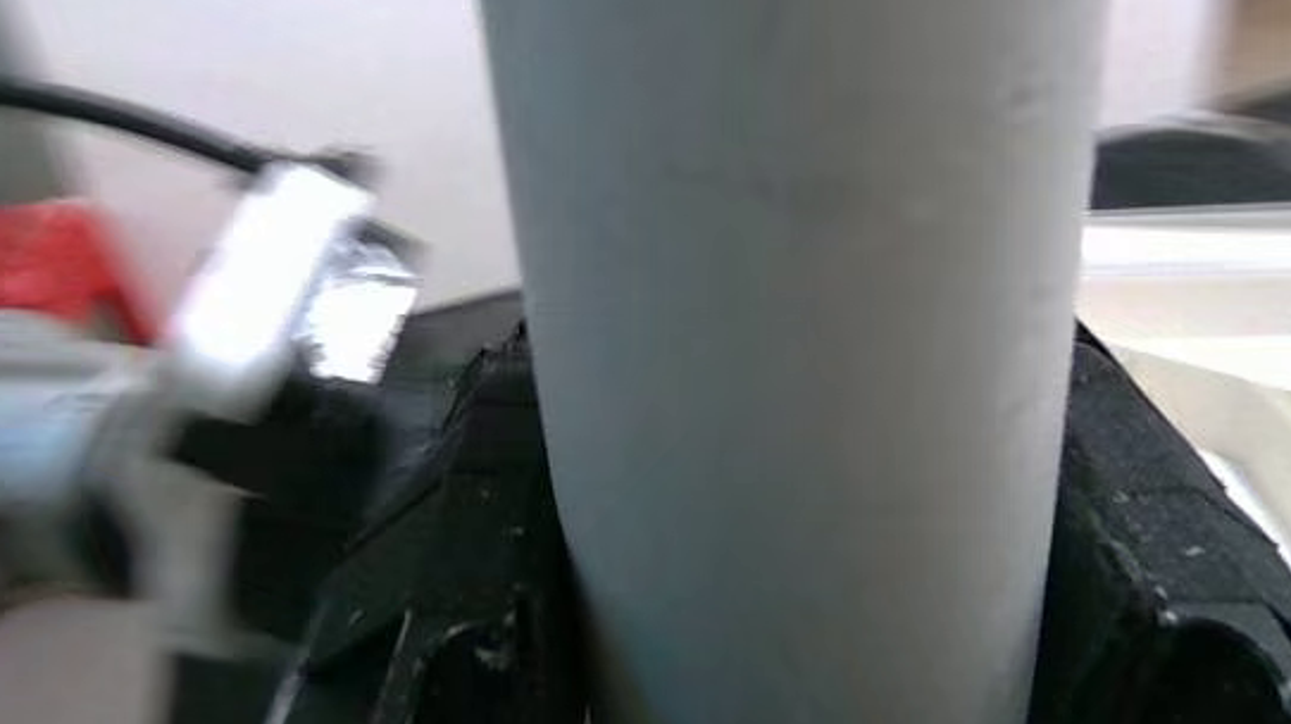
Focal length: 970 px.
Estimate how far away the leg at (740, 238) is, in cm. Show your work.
Physical span ≈ 3.3 cm
Endpoints: (518, 238), (1080, 238)
Apparent span = 1080 - 518 = 562 px
Distance from the camera = focal length · physical span / apparent span = 970 · 3.3 / 562 = 5.7 cm
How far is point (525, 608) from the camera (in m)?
0.058
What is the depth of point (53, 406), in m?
0.190
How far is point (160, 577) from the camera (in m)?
0.180
